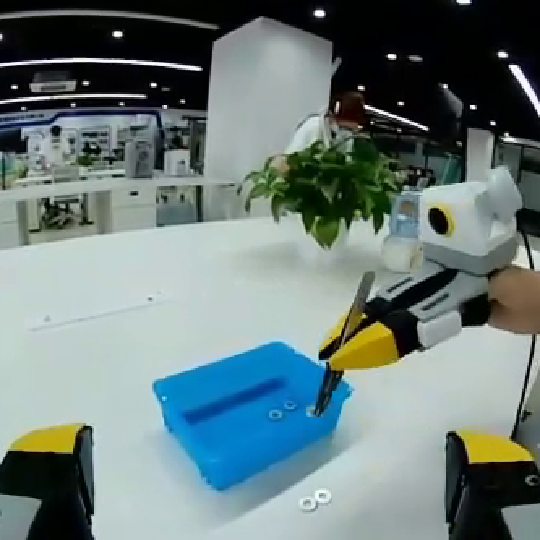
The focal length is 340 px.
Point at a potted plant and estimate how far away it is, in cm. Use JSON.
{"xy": [331, 185], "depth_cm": 71.9}
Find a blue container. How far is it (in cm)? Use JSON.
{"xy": [234, 412], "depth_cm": 34.5}
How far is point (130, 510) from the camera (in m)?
0.212
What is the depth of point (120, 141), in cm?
515.0
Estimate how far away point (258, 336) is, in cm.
51.4
